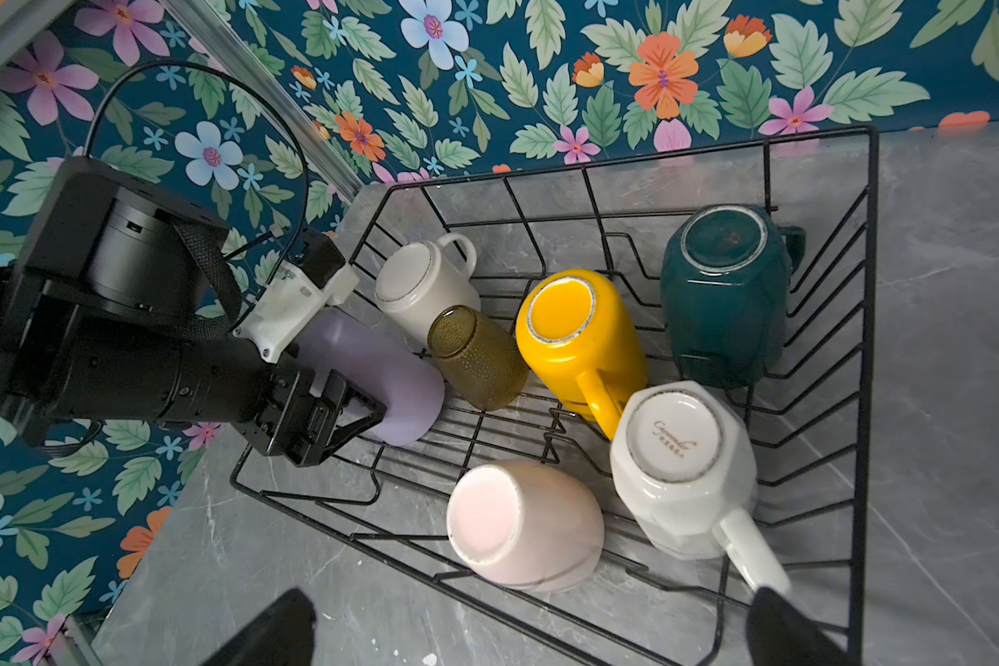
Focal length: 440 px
<question>If the only one of the lilac tumbler and the dark green mug seen at (726, 287) left unmoved is the one nearest the lens, is the lilac tumbler left unmoved?</question>
<answer>no</answer>
<question>To stop the yellow mug seen at (577, 334) from being pushed sideways into the lilac tumbler, which side of the yellow mug seen at (577, 334) should a stopper go on, left or right, as the camera sees it?</question>
<answer>left</answer>
<question>If something were placed exactly halfway between the pale pink mug seen at (519, 523) and the dark green mug seen at (726, 287), would it appear to the left of the pale pink mug seen at (519, 523)?</question>
<answer>no</answer>
<question>If the arm must stay on the far side of the yellow mug seen at (577, 334) from the lilac tumbler, which side of the yellow mug seen at (577, 334) should it be on, right or left?</question>
<answer>right</answer>
<question>Nudging the white mug seen at (681, 470) sideways with fingers on its left side in the camera's view: toward the gripper or away from the gripper?</question>
<answer>away from the gripper</answer>
<question>If the items were listed from top to bottom as they appear in the image, would the white mug seen at (681, 470) come before the dark green mug seen at (726, 287)?</question>
<answer>no</answer>
